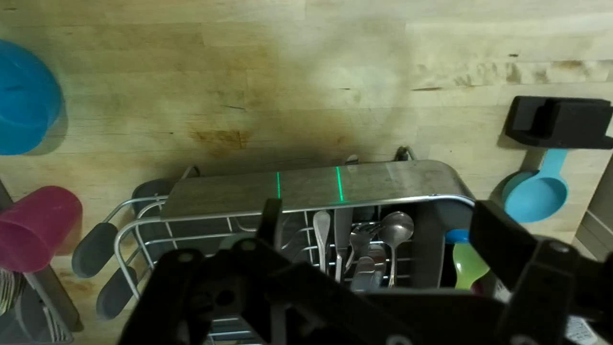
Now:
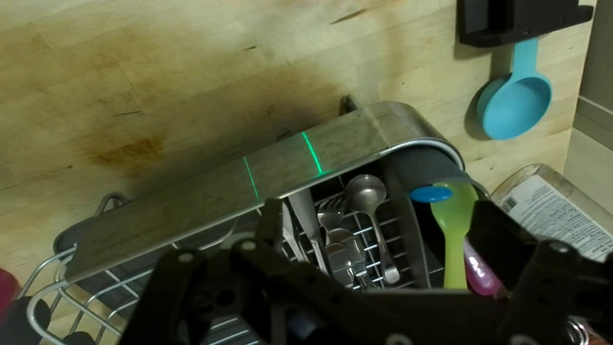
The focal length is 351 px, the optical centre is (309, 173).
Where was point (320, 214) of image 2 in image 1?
[352, 234]
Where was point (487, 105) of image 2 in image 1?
[512, 190]
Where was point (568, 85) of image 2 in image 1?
[582, 195]
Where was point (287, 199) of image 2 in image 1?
[332, 211]
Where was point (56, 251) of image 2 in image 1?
[134, 196]
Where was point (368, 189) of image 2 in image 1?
[399, 226]
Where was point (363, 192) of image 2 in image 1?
[394, 227]
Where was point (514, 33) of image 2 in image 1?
[550, 140]
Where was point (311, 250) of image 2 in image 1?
[334, 262]
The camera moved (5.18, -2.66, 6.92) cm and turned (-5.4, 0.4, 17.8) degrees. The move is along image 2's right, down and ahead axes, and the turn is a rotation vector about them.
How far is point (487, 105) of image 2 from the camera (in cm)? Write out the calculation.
Match in image 1: (512, 190)
Lens distortion: small
With the camera's turn undone = (512, 190) rotated by (5.4, -0.4, -17.8) degrees = (501, 95)
Parallax in x = 501 - 487 = 14 px
Pixels from centre = 501 - 309 = 192 px
Depth = (focal length * move right - pixels from centre * move ahead) / parallax = (351 * 5.18 - 192 * 6.92) / 14 = (1818.18 - 1328.64) / 14 = 489.54 / 14 = 35.0 cm
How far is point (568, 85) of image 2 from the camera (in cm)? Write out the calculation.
Match in image 1: (582, 195)
Lens distortion: small
With the camera's turn undone = (582, 195) rotated by (5.4, -0.4, -17.8) degrees = (569, 78)
Parallax in y = 78 - 85 = -7 px, too small to triangulate
Depth ≈ 38.3 cm
